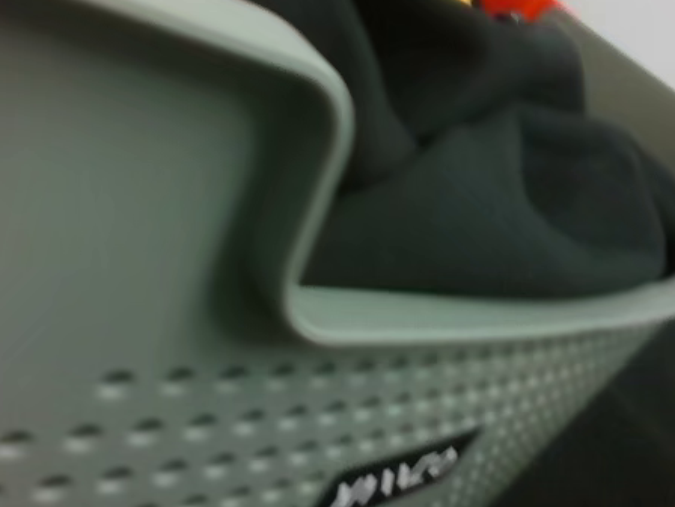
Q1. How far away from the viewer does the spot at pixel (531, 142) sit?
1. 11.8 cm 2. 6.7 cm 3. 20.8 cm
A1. 3

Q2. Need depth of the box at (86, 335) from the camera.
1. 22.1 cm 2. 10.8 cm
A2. 2

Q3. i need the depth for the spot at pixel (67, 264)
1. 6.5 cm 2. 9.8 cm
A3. 2

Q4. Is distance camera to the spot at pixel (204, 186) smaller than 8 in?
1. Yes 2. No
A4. 1

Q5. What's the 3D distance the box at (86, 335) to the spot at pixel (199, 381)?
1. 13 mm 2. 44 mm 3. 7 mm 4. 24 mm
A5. 4

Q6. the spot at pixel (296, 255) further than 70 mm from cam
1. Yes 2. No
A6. 1

